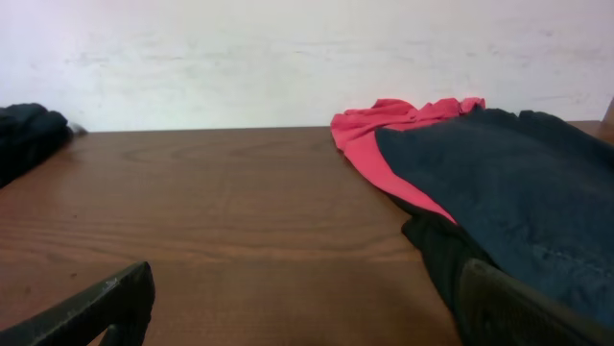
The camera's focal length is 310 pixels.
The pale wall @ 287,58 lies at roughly 0.550 metres from the camera.
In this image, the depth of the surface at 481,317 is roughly 0.082 metres.
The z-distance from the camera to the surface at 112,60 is 0.564 metres.
